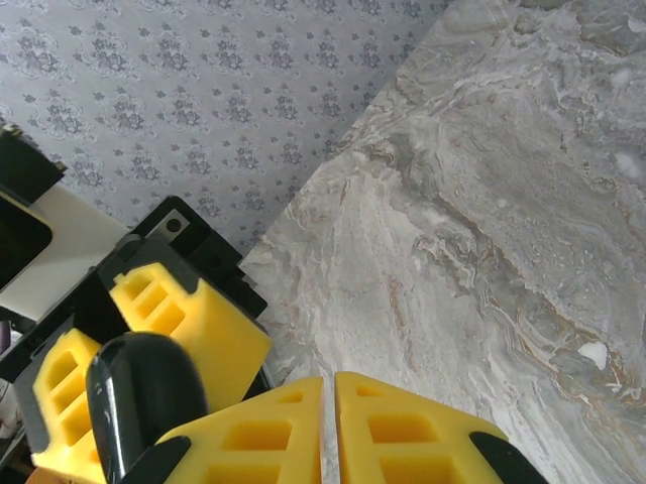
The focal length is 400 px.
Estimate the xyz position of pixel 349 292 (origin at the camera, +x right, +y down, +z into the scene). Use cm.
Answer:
(3.3, 6.8, 52.1)

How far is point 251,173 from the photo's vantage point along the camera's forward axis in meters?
0.727

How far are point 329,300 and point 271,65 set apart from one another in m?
0.402

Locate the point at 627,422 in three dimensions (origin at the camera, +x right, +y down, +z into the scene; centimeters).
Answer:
(21.6, 13.0, 27.9)

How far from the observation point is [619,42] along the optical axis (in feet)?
1.380

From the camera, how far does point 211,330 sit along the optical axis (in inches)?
4.27

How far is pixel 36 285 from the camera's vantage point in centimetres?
14.0

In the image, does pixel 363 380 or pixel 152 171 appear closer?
pixel 363 380

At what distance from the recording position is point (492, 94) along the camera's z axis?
512 millimetres

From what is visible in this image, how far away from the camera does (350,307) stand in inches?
20.09

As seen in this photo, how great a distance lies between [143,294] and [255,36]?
2.007 feet

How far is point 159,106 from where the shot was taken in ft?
2.008

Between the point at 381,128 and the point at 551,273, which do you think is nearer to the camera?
the point at 551,273

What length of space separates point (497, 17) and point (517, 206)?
336mm

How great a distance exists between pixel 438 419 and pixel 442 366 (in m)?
0.350

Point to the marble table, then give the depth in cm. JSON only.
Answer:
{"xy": [485, 222], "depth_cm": 43.3}

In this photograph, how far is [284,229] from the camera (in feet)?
2.299

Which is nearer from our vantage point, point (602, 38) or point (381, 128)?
point (602, 38)
